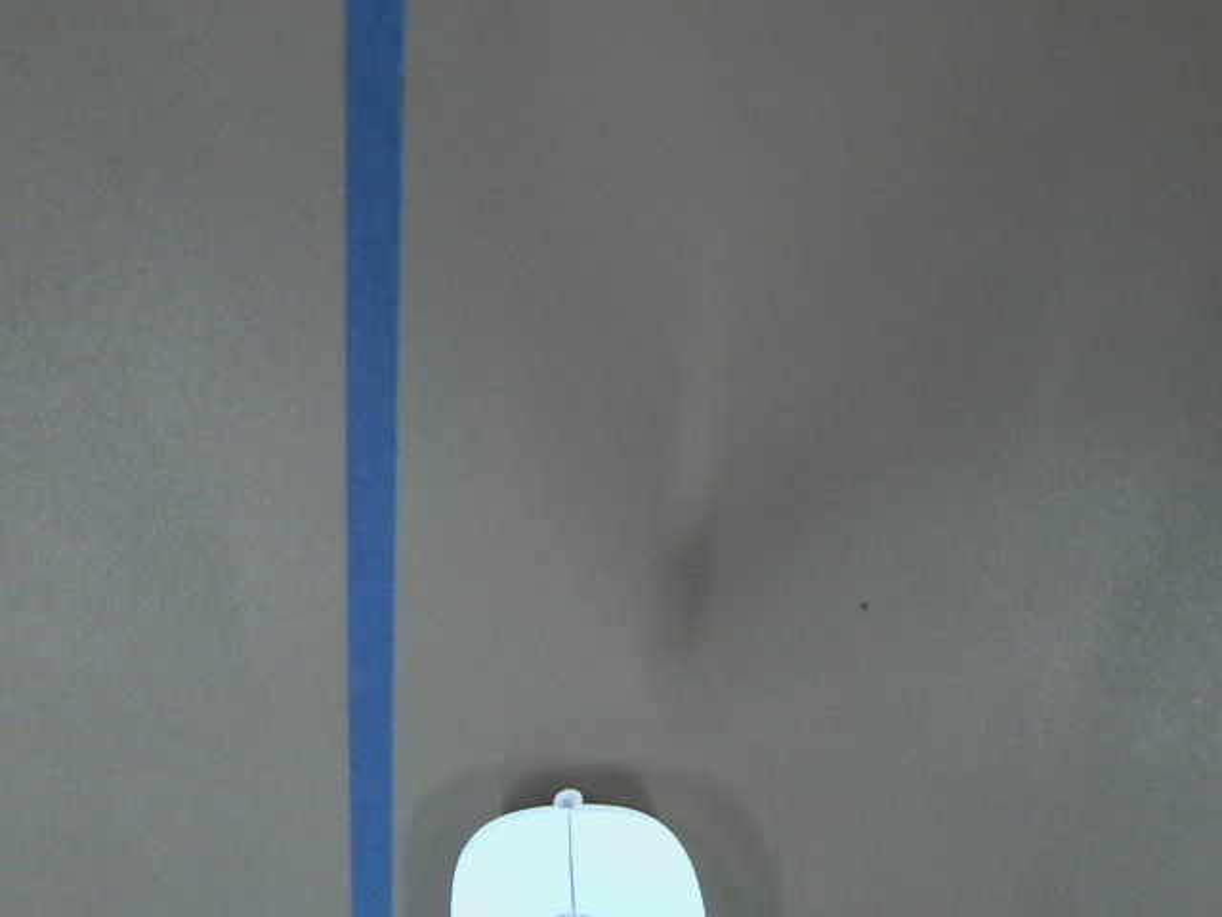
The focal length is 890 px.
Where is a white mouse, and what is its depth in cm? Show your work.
Position in the image: (566, 858)
Endpoints: (463, 853), (686, 853)
Size in pixels = 686 - 463 = 223 px
Physical size ≈ 4.9 cm
Depth = focal length · physical size / size in pixels = 890 · 4.9 / 223 = 19.6 cm
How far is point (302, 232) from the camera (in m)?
0.163
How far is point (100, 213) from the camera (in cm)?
16.3
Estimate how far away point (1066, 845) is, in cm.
20.5
